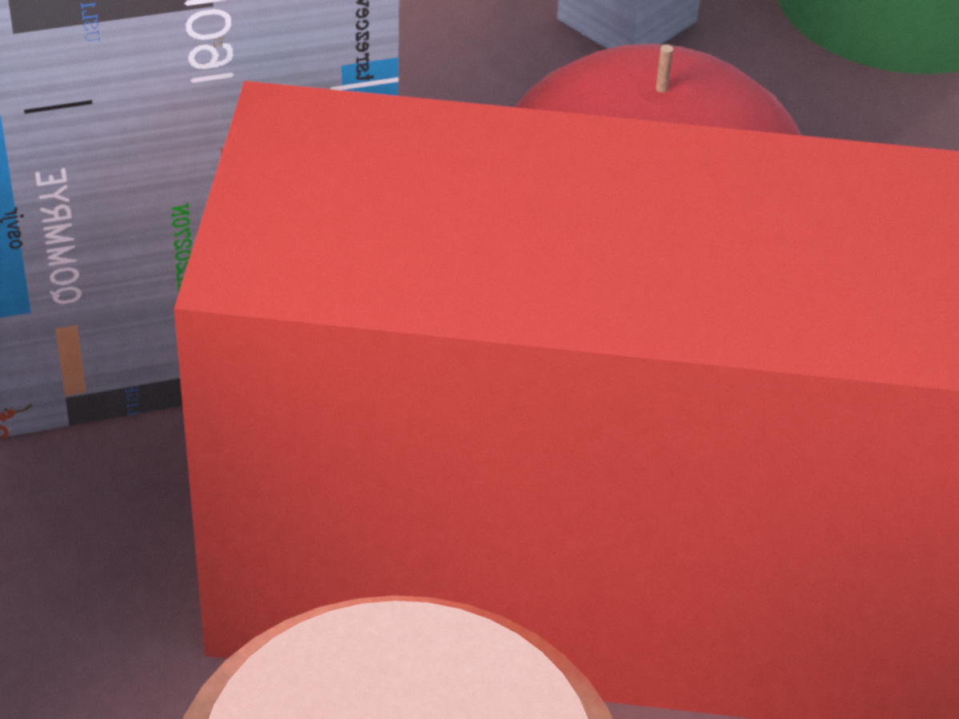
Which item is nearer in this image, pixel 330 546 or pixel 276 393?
pixel 276 393

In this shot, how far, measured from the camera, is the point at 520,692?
0.256 metres

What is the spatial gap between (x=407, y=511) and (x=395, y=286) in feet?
0.149

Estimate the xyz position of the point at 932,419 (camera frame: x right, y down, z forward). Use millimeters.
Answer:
(73, 10, 356)

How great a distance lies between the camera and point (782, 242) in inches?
14.74

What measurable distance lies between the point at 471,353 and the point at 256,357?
0.119 ft

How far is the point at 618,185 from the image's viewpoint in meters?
0.383

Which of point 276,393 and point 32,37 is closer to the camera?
point 276,393

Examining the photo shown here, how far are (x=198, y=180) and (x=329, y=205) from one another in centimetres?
5.8

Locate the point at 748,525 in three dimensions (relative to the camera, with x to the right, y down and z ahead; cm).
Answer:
(4.6, 2.9, 37.9)

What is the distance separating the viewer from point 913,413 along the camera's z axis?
356 millimetres

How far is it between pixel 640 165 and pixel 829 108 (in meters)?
0.175

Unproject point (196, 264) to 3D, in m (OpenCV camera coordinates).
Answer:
(-0.047, -0.016, 0.366)

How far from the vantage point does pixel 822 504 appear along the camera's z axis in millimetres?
373

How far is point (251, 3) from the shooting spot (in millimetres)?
401

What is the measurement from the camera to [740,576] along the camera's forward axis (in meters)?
0.389

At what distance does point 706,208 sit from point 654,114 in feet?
0.210

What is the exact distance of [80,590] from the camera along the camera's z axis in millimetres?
434

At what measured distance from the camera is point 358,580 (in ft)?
1.319
